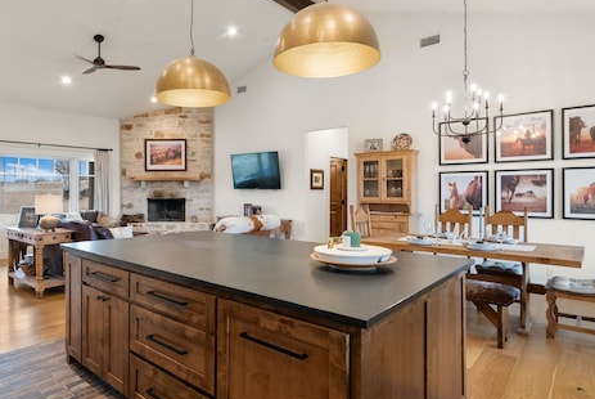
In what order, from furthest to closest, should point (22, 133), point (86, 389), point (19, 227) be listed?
1. point (22, 133)
2. point (19, 227)
3. point (86, 389)

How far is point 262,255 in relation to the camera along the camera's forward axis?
2.20 m

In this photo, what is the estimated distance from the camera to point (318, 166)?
7.50m

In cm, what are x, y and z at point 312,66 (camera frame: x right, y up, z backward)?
(8, 72, -209)

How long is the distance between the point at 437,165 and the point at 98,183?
642 cm

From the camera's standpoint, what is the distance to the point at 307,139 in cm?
702

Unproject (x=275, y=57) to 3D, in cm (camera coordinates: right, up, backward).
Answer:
(-11, 68, -184)

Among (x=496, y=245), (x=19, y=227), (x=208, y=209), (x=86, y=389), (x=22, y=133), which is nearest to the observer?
(x=86, y=389)

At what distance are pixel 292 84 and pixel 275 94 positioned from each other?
0.41 metres

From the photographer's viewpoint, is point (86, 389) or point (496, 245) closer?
point (86, 389)

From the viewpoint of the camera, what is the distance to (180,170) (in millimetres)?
8160

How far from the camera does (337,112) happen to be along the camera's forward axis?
6501mm

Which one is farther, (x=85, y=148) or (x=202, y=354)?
(x=85, y=148)

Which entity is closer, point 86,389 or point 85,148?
point 86,389

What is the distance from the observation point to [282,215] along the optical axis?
7312 mm

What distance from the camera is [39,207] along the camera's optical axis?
14.9 feet

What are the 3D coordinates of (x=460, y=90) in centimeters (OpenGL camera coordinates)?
(215, 145, -540)

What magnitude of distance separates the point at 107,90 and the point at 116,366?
6.04m

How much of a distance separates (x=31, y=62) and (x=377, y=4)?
507 cm

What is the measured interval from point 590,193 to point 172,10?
18.1ft

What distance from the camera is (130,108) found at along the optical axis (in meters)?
7.77

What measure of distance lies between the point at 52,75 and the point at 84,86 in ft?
2.12

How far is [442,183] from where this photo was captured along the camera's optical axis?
556cm
